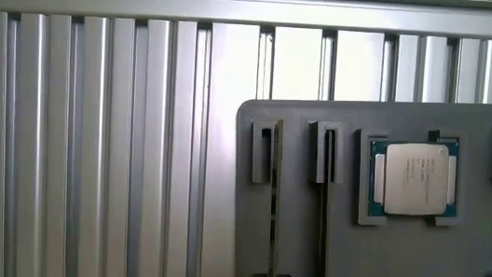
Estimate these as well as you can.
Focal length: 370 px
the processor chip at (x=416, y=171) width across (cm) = 3.8
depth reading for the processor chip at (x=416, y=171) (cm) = 21.3
